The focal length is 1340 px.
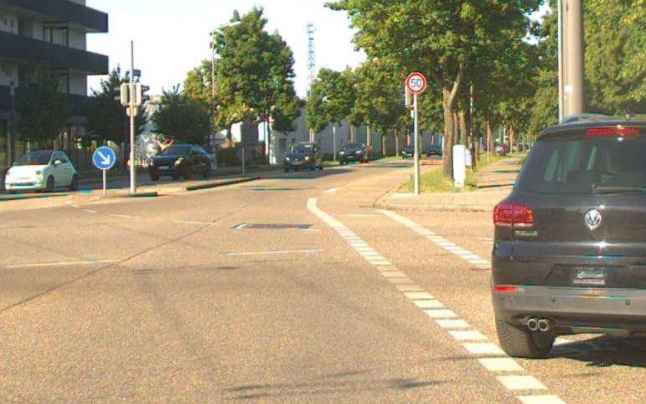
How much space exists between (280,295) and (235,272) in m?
2.18

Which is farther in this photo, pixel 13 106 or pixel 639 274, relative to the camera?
pixel 13 106

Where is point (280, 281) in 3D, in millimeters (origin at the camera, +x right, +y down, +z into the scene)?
(-445, 802, 14444)

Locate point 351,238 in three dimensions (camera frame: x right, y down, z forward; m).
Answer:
(0.44, 0.52, 20.34)

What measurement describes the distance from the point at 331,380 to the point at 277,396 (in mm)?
624

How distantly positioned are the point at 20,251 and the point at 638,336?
11.5 metres

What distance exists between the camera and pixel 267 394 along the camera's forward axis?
804 centimetres

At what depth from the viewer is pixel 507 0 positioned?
173 ft

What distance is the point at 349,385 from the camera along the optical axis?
8651 millimetres

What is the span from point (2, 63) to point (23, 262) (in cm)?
6689

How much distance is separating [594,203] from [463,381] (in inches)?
54.3

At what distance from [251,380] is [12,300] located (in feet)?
16.9

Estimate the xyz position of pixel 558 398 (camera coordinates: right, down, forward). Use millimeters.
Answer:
(1390, 1105, 7897)

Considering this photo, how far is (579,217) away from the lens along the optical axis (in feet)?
26.8

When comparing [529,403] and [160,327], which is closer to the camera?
[529,403]

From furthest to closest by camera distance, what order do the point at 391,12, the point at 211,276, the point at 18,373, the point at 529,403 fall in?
the point at 391,12 > the point at 211,276 > the point at 18,373 > the point at 529,403

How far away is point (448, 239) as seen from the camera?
1993 centimetres

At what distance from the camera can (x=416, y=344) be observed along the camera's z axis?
32.4 feet

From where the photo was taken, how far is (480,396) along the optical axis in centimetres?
803

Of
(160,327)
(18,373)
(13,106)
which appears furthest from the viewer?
(13,106)

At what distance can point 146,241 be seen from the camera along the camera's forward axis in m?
19.9

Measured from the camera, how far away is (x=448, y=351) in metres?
9.62

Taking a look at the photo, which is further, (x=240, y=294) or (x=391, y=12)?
(x=391, y=12)
